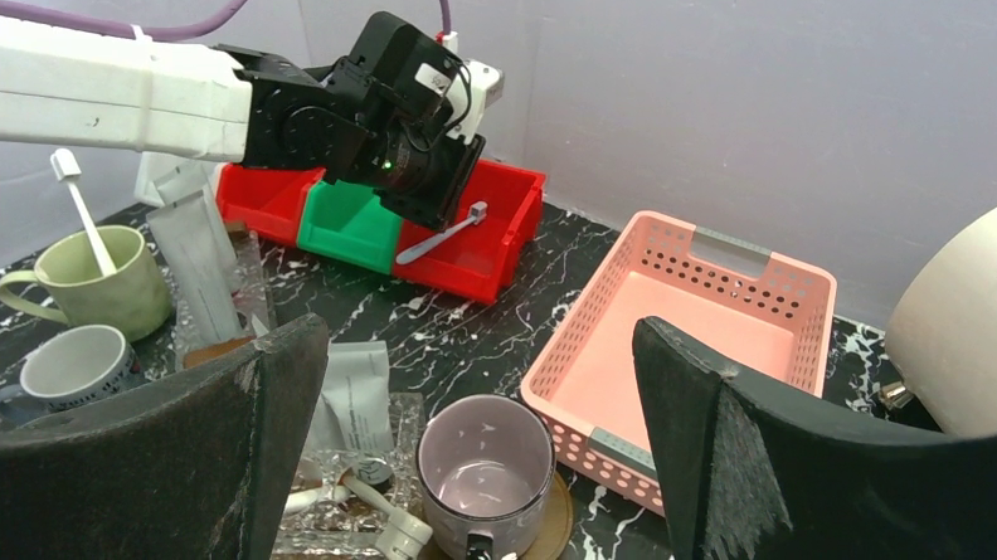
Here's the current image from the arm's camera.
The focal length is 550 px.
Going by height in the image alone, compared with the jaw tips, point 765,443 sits lower.
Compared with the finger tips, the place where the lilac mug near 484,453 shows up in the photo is lower.
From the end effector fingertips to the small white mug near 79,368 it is 17 inches.
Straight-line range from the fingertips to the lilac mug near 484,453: 11 inches.
